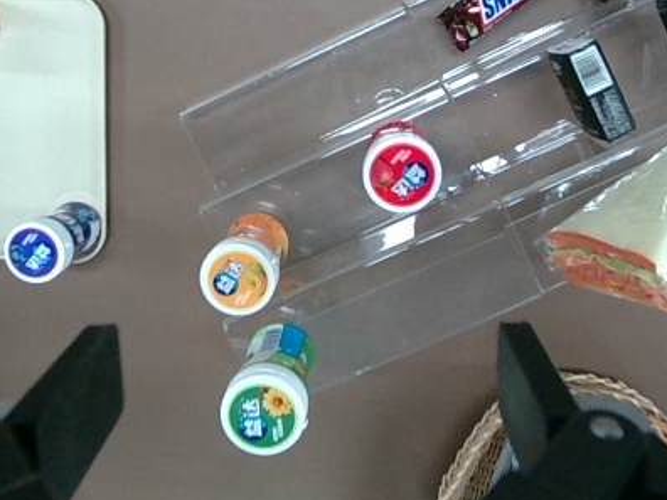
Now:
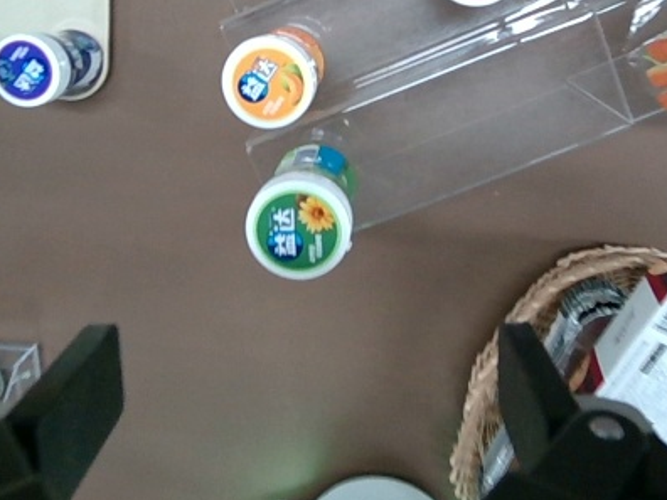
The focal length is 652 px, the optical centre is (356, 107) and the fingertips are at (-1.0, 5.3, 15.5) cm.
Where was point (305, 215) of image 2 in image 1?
[268, 404]
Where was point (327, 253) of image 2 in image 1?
[287, 432]
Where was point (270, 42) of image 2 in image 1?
[238, 247]
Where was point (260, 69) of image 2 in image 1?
[230, 269]
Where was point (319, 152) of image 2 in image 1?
[282, 333]
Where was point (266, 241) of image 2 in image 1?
[237, 425]
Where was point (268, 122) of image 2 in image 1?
[239, 310]
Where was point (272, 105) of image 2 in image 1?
[241, 297]
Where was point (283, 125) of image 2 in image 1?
[253, 312]
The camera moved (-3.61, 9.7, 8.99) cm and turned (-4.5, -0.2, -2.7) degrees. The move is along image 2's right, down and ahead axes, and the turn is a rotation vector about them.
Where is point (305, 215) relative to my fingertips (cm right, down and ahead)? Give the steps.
In image 1: (268, 404)
Lens distortion: small
With the camera's turn undone = (268, 404) rotated by (4.5, 0.2, 2.7) degrees = (261, 340)
Parallax in y = 340 - 215 = 125 px
Pixels from centre = 340 - 107 = 233 px
Depth = (focal length · move down - pixels from centre · move ahead) / parallax = (652 · 9.7 - 233 · 8.99) / 125 = (6324.4 - 2094.67) / 125 = 4229.73 / 125 = 33.8 cm
Right of the camera = (x - centre x) · depth / focal length = (305 - 356) · 33.8 / 652 = -2.6 cm
Down from the camera = (y - centre y) · depth / focal length = (215 - 107) · 33.8 / 652 = 5.6 cm
Offset = (right, down, depth) - fingertips = (-2.6, 5.6, 33.8) - (-1.0, 5.3, 15.5) = (-1.6, 0.3, 18.3) cm
Between the fingers? no
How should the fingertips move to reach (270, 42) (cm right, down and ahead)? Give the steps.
In image 1: (238, 247)
Lens distortion: small
With the camera's turn undone = (238, 247) rotated by (4.5, 0.2, 2.7) degrees = (237, 189)
Parallax in y = 189 - 42 = 147 px
Pixels from centre = 189 - 107 = 82 px
Depth = (focal length · move down - pixels from centre · move ahead) / parallax = (652 · 9.7 - 82 · 8.99) / 147 = (6324.4 - 737.18) / 147 = 5587.22 / 147 = 38.0 cm
Right of the camera = (x - centre x) · depth / focal length = (270 - 356) · 38.0 / 652 = -5.0 cm
Down from the camera = (y - centre y) · depth / focal length = (42 - 107) · 38.0 / 652 = -3.8 cm
Offset = (right, down, depth) - fingertips = (-5.0, -3.8, 38.0) - (-1.0, 5.3, 15.5) = (-4.0, -9.1, 22.5) cm
Between the fingers? no
